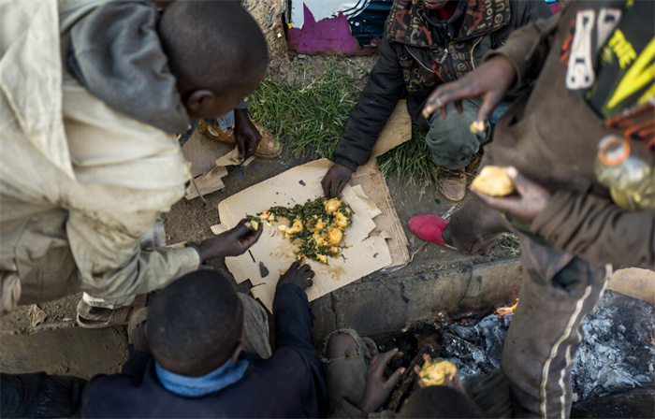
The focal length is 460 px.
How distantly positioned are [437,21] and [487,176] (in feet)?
4.63

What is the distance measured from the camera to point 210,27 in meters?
1.62

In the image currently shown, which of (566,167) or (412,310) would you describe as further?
(412,310)

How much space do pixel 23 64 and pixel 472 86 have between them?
1522 millimetres

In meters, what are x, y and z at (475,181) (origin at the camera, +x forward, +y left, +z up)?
(1.62, -0.53, 0.10)

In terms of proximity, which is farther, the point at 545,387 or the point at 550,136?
the point at 545,387

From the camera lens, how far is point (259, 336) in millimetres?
2357

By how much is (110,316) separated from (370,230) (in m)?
1.64

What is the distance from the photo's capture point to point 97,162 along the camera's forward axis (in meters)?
1.55

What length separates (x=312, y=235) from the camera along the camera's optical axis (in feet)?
9.81

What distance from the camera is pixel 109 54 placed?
4.99 ft

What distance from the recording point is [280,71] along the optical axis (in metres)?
3.58

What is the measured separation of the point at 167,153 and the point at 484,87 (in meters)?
1.22

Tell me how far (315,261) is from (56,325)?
1.59m

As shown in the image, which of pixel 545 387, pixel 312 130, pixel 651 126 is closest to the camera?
pixel 651 126

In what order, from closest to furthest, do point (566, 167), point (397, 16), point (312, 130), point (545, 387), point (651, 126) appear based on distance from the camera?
1. point (651, 126)
2. point (566, 167)
3. point (545, 387)
4. point (397, 16)
5. point (312, 130)

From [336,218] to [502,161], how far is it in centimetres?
137

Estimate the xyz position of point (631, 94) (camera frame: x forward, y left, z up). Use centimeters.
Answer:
(139, -93, 35)

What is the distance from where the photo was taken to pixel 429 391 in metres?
1.66

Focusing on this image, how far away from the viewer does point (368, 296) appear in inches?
113

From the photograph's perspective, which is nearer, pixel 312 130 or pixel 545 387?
pixel 545 387

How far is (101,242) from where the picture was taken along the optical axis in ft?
5.81

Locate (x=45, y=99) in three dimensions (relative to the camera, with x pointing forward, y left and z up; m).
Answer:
(1.41, 0.87, 0.34)
